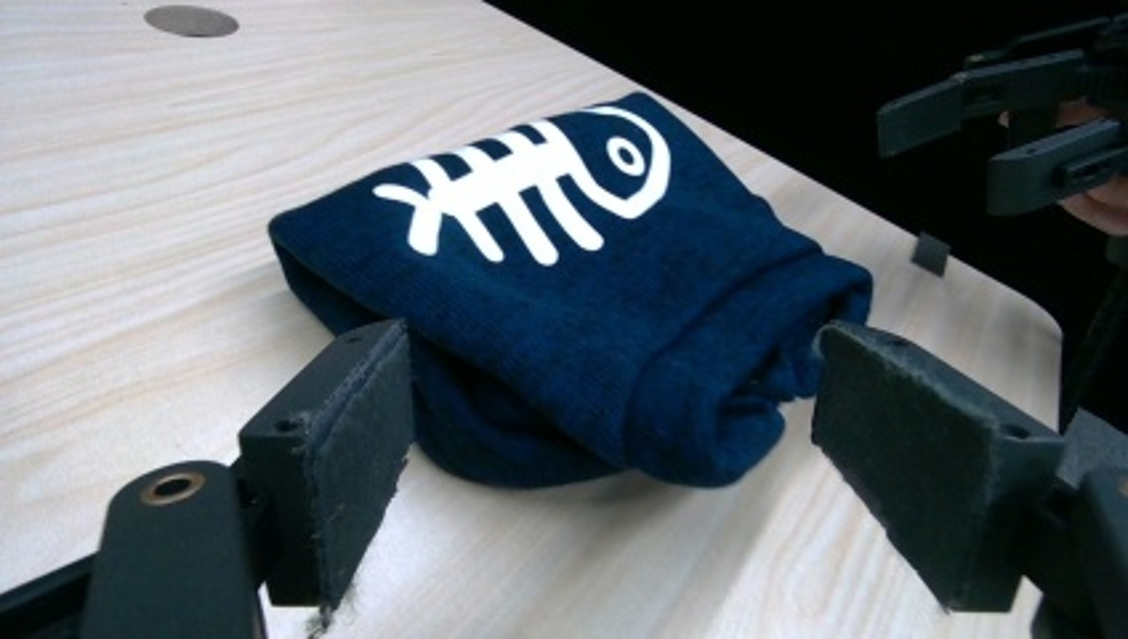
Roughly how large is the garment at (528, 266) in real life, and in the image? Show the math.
True span ≈ 15.8 cm
Endpoints: (400, 163), (762, 456)
Apparent span = √((762 − 400)² + (456 − 163)²) = 466 px
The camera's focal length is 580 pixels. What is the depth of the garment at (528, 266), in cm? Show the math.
Distance = focal length × true span ÷ apparent span = 580 × 15.8 ÷ 466 = 19.7 cm
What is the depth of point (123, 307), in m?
0.192
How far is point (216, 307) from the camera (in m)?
0.201
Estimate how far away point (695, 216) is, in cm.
23.4
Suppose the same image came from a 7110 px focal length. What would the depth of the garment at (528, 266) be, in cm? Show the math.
Distance = focal length × true span ÷ apparent span = 7110 × 15.8 ÷ 466 = 241.1 cm
